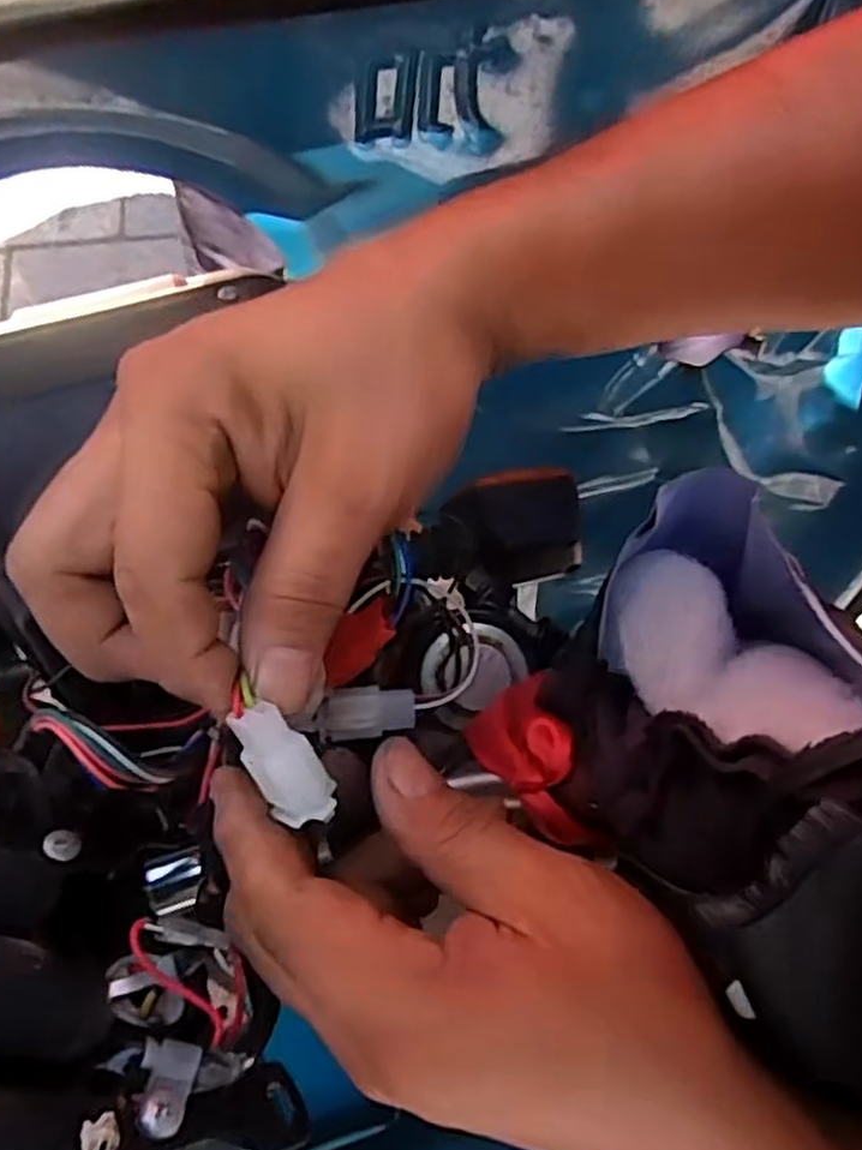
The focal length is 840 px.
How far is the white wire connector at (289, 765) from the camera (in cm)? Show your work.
Opposite edges: (248, 704), (319, 823)
True span: about 3.5 cm
Apparent span = sqrt((319 - 248)^2 + (823 - 704)^2) = 139 px
Distance = focal length * true span / apparent span = 840 * 3.5 / 139 = 21.2 cm
